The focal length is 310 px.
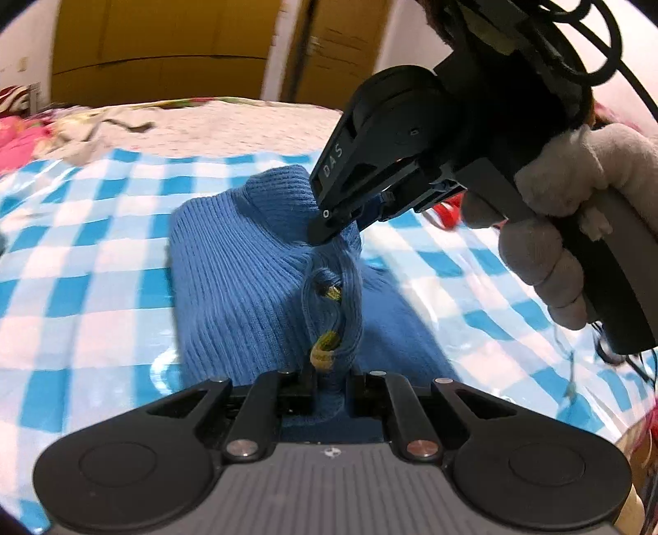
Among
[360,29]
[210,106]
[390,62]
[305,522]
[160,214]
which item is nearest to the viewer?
[305,522]

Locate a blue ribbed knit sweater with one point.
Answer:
(242, 280)

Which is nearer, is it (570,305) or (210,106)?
(570,305)

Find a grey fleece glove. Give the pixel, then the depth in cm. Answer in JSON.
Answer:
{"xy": [532, 248], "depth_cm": 9.3}

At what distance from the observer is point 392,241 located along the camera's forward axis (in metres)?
0.400

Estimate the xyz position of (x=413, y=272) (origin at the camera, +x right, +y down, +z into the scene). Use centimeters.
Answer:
(9.7, -1.5, 35.5)

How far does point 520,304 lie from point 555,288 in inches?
13.15

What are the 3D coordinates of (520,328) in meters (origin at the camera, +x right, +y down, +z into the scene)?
(0.240, 0.055, 0.333)

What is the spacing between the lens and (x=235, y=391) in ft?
0.301

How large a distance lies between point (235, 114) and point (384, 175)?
2.883ft

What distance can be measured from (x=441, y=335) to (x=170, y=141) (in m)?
0.609

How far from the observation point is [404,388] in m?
0.090

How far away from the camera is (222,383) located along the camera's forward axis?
9.1 centimetres

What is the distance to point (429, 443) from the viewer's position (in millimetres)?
61

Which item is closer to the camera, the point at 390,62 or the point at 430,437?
the point at 430,437

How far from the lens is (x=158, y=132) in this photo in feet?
1.683

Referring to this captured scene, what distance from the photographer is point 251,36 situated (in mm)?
1573

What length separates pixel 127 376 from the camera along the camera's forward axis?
0.184 metres

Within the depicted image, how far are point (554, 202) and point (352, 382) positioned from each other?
94mm

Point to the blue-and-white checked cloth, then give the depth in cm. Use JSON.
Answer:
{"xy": [83, 289], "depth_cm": 22.6}
